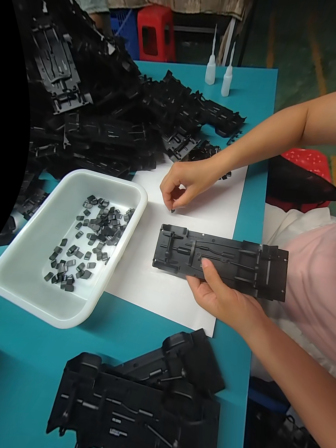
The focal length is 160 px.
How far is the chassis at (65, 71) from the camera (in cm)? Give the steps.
Edges: (41, 19), (74, 109)
Real span ≈ 18.8 cm
Apparent span = √((74 - 41)² + (109 - 19)²) = 96 px
Distance = focal length × real span / apparent span = 160 × 18.8 / 96 = 31.3 cm
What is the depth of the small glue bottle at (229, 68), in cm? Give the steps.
Edges: (234, 41), (224, 97)
Real span ≈ 15.8 cm
Apparent span = √((234 - 224)² + (97 - 41)²) = 57 px
Distance = focal length × real span / apparent span = 160 × 15.8 / 57 = 44.4 cm
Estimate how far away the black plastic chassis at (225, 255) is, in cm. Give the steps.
Edges: (155, 249), (286, 276)
Real span ≈ 20.4 cm
Apparent span = √((286 - 155)² + (276 - 249)²) = 134 px
Distance = focal length × real span / apparent span = 160 × 20.4 / 134 = 24.4 cm
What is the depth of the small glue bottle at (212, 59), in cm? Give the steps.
Edges: (215, 25), (211, 85)
Real span ≈ 17.7 cm
Apparent span = √((215 - 211)² + (85 - 25)²) = 60 px
Distance = focal length × real span / apparent span = 160 × 17.7 / 60 = 47.2 cm
